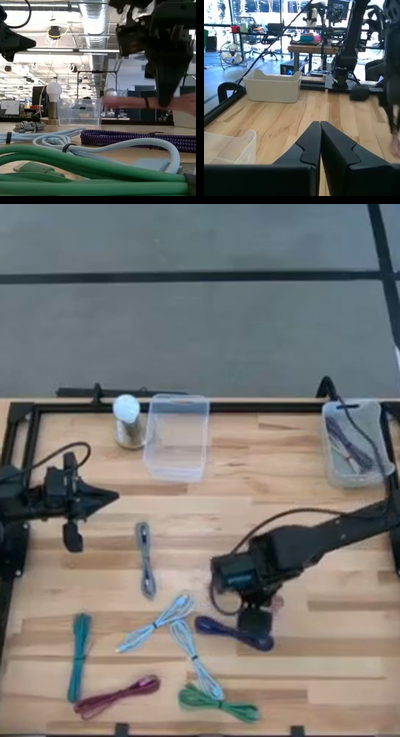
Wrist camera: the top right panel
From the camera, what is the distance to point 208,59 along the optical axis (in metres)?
4.092

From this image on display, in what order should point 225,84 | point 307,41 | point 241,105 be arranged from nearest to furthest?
point 241,105 < point 225,84 < point 307,41

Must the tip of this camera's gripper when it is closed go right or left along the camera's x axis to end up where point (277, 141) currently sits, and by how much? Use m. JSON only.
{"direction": "left", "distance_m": 0.072}

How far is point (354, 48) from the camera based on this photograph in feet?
2.035

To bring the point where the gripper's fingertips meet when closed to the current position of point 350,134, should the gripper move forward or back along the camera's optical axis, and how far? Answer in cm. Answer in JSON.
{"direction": "forward", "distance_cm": 35.0}

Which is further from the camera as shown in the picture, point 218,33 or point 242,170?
point 218,33

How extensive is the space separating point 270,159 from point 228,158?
0.292ft

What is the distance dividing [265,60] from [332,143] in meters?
4.015

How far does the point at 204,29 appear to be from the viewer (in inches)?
146.91

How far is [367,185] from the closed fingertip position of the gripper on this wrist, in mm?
65

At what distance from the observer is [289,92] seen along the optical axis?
60.2 centimetres

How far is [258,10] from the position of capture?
3.729 meters

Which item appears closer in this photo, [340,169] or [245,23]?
[340,169]

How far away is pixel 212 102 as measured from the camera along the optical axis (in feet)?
7.946

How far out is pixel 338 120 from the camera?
0.522 metres

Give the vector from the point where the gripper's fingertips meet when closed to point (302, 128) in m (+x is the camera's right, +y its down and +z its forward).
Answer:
(-0.011, 0.064, 0.371)

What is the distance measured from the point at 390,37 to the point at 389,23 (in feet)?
0.118

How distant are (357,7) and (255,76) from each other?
0.423 meters

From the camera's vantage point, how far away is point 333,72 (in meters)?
0.725

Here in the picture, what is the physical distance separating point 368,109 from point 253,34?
3387 mm

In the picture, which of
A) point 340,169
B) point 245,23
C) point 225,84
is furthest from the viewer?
point 245,23

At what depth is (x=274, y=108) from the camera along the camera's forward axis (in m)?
0.585

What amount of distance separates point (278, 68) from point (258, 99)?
2912 mm

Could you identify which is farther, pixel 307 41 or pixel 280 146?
pixel 307 41

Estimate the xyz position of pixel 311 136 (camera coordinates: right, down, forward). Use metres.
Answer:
(0.005, 0.018, 0.082)

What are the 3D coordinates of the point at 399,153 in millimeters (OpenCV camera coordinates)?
(221, 126, 394)

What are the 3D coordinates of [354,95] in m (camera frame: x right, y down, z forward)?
(0.114, -0.005, 0.383)
